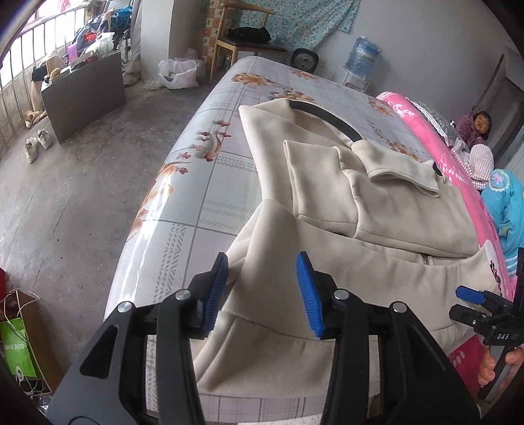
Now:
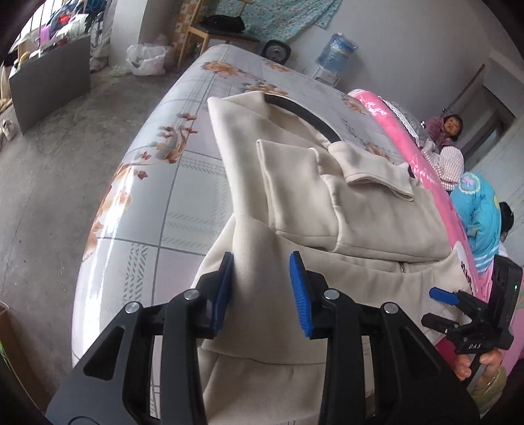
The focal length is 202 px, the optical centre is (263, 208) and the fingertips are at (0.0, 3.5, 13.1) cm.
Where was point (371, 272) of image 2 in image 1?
[390, 259]
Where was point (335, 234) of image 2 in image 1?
[354, 222]
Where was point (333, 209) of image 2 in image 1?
[353, 199]
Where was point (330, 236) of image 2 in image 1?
[349, 223]
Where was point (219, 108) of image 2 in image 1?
[248, 114]
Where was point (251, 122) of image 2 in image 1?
[278, 125]
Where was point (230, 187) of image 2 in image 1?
[259, 180]
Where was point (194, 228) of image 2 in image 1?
[227, 213]
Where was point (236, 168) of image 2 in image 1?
[264, 164]
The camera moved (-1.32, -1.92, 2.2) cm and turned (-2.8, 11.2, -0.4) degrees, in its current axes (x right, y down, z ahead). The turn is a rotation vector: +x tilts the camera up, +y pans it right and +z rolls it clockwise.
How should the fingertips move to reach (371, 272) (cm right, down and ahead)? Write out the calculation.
Same point in image 1: (390, 259)
Lens distortion: too large to triangulate
Depth by eye ≈ 16.8 cm
Right of the camera ≈ 10.4 cm
Down from the camera ≈ 6.2 cm
Offset = (right, down, depth) − fingertips = (10.4, 6.2, 16.8) − (0.0, 3.5, 13.1) = (10.4, 2.7, 3.7) cm
Would the fingertips close on that exact spot? no
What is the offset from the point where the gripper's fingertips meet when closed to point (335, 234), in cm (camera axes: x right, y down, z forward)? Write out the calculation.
Same point in image 1: (354, 222)
Lens distortion: too large to triangulate
Depth by eye ≈ 17.0 cm
Right of the camera ≈ 6.4 cm
Down from the camera ≈ 2.3 cm
Offset = (right, down, depth) − fingertips = (6.4, 2.3, 17.0) − (0.0, 3.5, 13.1) = (6.4, -1.2, 3.9) cm
Would the fingertips close on that exact spot? no
